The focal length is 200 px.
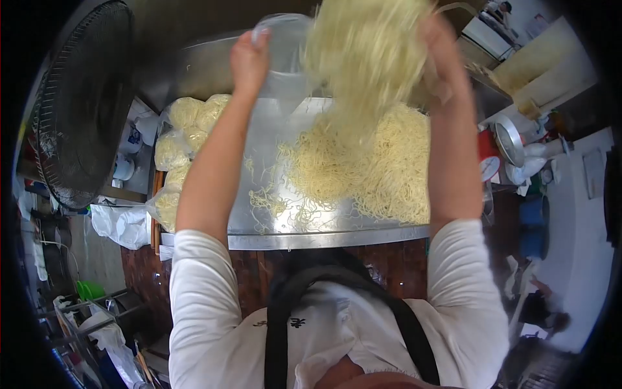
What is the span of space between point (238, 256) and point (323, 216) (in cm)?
100.8

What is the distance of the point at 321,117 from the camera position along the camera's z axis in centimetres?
67.2

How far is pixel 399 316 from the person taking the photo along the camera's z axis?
21.7 centimetres

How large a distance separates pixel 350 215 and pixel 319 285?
0.415m

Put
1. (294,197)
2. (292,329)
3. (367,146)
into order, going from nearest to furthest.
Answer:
(292,329), (367,146), (294,197)

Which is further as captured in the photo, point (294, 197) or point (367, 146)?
point (294, 197)

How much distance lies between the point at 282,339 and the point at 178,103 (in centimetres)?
84.0

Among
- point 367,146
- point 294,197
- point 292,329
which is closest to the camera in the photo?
point 292,329

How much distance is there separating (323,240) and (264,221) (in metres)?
0.218

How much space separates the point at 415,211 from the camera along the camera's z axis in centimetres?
72.2

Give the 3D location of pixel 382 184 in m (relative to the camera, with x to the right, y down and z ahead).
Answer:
(0.234, -0.043, 0.679)

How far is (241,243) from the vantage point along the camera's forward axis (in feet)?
2.127

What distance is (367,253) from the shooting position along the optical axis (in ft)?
5.063

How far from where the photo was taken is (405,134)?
26.39 inches

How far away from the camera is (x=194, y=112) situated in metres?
0.626

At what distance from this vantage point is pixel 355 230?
0.721 metres

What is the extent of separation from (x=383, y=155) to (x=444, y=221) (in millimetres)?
428

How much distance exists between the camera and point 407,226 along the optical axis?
0.742 metres

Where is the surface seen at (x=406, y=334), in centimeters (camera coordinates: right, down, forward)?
(10.8, 16.4, 17.8)

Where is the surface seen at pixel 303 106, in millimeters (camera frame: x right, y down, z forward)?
(-49, -379, 777)

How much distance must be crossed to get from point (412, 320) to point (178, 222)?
0.362 meters
